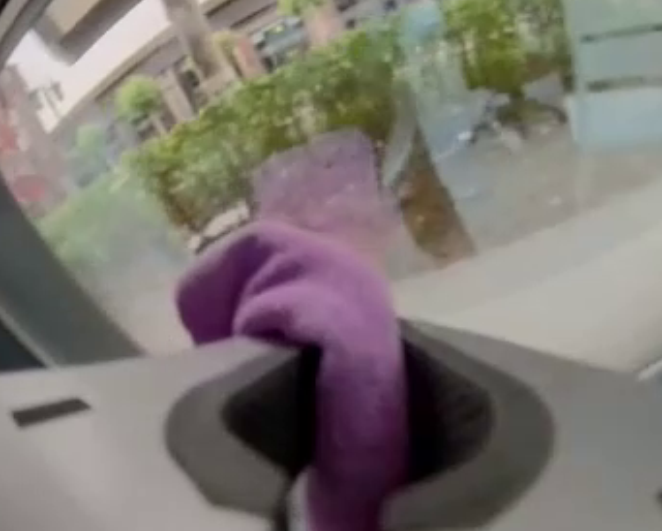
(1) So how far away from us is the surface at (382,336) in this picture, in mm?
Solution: Around 100 mm.
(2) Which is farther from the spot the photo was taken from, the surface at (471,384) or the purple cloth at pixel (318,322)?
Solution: The purple cloth at pixel (318,322).
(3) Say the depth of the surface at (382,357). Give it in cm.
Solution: Around 9.8 cm.
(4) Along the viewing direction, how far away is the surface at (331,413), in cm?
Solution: Around 9.8 cm.
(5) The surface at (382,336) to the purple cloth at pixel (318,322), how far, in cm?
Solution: Around 2.2 cm.
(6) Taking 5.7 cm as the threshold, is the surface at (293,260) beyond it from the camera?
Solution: Yes.
